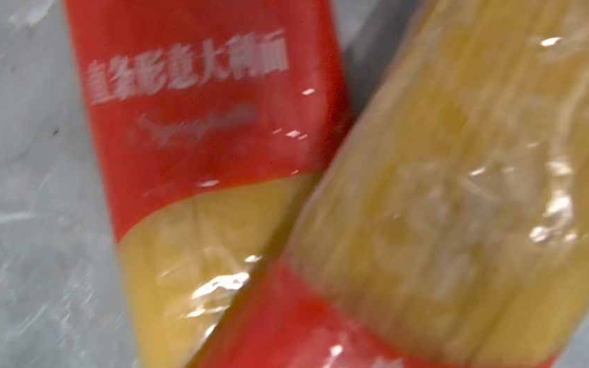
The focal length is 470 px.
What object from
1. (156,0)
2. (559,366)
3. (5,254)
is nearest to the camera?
(156,0)

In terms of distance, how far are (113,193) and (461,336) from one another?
0.11 metres

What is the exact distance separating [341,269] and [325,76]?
0.06 meters

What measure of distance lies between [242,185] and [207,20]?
4.7 cm

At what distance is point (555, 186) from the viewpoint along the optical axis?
111 mm

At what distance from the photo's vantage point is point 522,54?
10.9 centimetres

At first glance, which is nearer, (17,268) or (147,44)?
(147,44)

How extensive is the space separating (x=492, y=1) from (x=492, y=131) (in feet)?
0.10

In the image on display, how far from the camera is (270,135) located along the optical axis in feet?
0.47

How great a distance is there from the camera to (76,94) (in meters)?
0.17

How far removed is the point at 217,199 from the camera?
0.14m

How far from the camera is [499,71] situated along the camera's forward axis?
0.11 meters

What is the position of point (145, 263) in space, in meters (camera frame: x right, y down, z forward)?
(-0.046, 0.023, 0.151)

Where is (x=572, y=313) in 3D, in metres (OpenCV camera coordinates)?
(0.071, 0.031, 0.121)

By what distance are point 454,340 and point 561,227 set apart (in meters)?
0.04

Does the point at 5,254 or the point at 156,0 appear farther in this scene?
the point at 5,254

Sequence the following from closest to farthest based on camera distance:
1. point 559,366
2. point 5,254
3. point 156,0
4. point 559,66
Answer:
1. point 559,66
2. point 156,0
3. point 559,366
4. point 5,254

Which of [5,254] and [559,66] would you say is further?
[5,254]

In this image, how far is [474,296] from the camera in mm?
117

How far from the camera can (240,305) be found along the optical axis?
14.4 centimetres

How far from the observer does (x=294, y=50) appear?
13.8 cm

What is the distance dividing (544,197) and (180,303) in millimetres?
108

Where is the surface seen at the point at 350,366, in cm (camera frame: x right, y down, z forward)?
(1.5, 4.3, 12.1)
